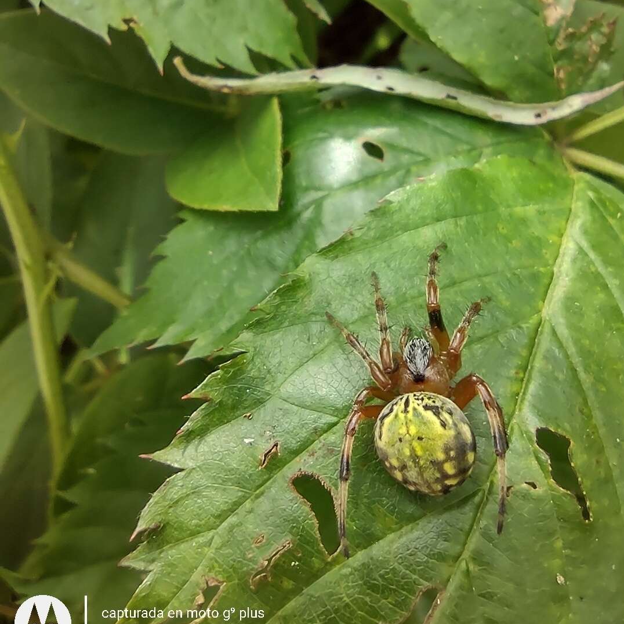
Estimate the camera's range to the spider at (420, 406). A rough figure will do. Spell it out. Eighty-seven millimetres.
What is the distance between the camera and the damaged leaf at (304, 214)? A rough figure will do. Spell it out. Ninety millimetres.
Is the point at (413, 416) located more distant from the camera compared to the point at (127, 77)? (Y/N) N.
Estimate depth: the point at (153, 436). A rough figure will do. Spell it out. One hundred three millimetres.
How far from the camera would you say the point at (276, 13) is? A rough figure will do. Spell it out. Ninety-six millimetres.
